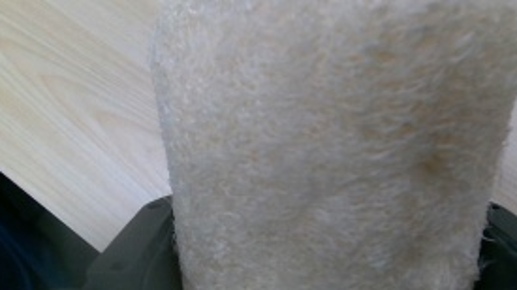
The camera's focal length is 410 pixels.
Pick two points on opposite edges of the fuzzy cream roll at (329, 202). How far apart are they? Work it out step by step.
True size ~ 5.2 cm
Edge pixels: (173, 202), (487, 202)
Size in the image = 487 - 173 = 314 px
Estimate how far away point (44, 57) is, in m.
0.233
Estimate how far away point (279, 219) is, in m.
0.061
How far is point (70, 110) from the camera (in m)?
0.234
